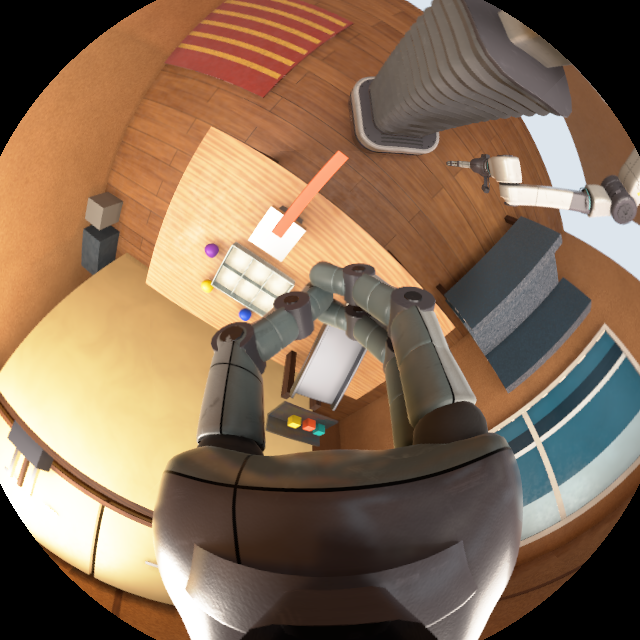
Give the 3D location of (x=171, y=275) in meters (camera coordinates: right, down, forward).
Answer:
(-0.521, -0.156, 0.626)

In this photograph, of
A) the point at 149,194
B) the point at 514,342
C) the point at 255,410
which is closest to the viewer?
the point at 255,410

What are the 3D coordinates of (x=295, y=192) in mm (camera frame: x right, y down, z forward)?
(-65, -336, 501)

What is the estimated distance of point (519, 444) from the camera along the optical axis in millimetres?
922

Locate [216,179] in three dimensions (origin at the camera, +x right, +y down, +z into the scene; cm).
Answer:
(-28.4, -38.6, 46.1)

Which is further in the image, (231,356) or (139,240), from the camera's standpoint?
(139,240)

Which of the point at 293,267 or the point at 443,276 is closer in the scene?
the point at 293,267

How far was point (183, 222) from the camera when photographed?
523 millimetres

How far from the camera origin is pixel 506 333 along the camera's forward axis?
1.33 m

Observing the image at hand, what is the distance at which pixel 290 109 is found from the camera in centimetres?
86.9

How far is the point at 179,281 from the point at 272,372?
1.25 meters

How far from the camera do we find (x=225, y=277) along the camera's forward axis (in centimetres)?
63.8

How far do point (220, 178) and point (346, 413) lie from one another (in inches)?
114.68

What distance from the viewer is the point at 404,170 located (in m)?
1.11

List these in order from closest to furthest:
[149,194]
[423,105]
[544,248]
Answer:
[423,105], [544,248], [149,194]

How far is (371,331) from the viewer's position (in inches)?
3.99

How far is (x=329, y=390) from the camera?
2.216ft

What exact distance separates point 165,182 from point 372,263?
158.6cm

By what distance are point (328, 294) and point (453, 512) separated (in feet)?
0.35

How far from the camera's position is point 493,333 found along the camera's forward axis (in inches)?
52.05

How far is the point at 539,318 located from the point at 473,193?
113.9 cm

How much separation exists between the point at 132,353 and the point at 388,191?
194.8cm

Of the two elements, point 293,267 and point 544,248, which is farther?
point 544,248
